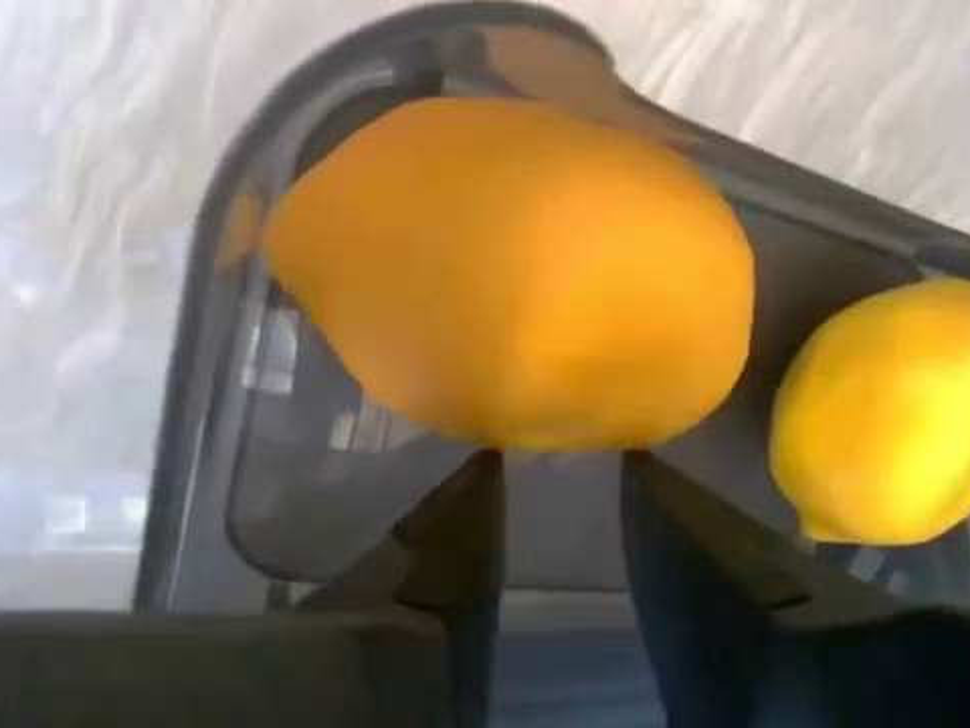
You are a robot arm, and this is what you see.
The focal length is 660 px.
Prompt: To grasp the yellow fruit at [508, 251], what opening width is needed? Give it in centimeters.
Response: ~4.8 centimeters

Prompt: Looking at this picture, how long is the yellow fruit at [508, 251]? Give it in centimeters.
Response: ~7.7 centimeters

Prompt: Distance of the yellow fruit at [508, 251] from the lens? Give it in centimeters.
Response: ~8.4 centimeters

